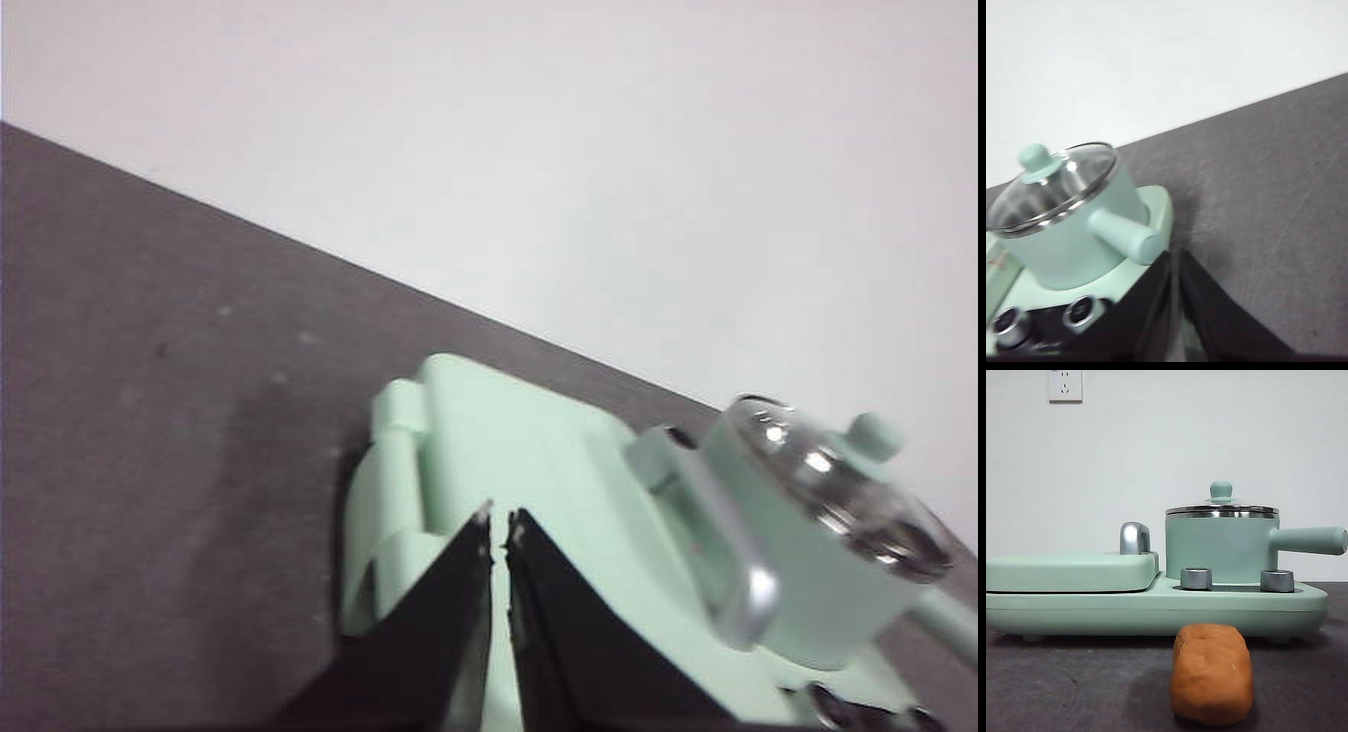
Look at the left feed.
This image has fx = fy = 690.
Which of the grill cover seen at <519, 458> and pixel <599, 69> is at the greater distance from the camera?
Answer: pixel <599, 69>
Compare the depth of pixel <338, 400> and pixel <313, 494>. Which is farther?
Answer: pixel <338, 400>
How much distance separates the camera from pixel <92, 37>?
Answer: 58.1 cm
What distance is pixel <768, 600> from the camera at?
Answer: 32.5 cm
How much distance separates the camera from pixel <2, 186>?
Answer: 51.5 cm
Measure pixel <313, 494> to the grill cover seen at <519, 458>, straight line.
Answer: 12.5 cm
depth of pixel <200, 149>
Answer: 64.6 cm
